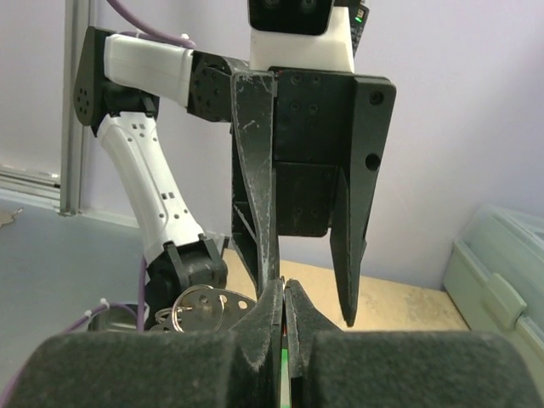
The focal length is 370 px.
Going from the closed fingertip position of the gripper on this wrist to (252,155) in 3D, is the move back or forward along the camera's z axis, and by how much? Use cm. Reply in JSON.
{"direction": "forward", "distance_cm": 3.8}

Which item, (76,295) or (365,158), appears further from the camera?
(76,295)

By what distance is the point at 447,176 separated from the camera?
73.4 centimetres

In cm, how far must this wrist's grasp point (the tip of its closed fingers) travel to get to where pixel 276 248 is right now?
2.9

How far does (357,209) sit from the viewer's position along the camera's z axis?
18.0 centimetres

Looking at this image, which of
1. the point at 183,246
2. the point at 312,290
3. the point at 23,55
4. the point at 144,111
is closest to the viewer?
the point at 183,246

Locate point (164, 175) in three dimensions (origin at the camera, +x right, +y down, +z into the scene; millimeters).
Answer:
(-135, -36, 472)

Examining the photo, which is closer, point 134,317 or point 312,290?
point 134,317

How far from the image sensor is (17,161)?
0.847m

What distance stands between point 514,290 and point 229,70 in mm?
577

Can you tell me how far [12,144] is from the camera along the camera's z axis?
2.733 ft

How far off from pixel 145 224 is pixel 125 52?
200 mm

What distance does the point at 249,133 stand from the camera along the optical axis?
187 millimetres

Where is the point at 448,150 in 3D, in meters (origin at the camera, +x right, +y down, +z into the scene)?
(0.349, -0.107, 0.712)

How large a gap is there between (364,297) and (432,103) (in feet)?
1.282

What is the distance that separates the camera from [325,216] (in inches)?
9.04

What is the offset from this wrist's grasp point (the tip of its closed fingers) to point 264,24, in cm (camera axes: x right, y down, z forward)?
(-0.9, -12.2, 4.5)

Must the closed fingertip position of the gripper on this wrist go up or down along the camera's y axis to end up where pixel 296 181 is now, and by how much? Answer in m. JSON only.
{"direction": "up", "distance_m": 0.041}

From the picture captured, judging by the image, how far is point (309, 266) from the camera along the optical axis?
76.2 centimetres

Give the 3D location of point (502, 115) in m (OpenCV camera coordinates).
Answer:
(0.442, -0.170, 0.683)

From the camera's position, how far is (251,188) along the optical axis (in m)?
0.181

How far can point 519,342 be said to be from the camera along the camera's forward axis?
0.550 m

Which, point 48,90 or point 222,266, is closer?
point 222,266

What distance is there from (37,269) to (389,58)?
670 millimetres

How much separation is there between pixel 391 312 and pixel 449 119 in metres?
0.384

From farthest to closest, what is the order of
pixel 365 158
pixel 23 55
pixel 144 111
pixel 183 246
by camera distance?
1. pixel 23 55
2. pixel 144 111
3. pixel 183 246
4. pixel 365 158

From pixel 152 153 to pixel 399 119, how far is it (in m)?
0.459
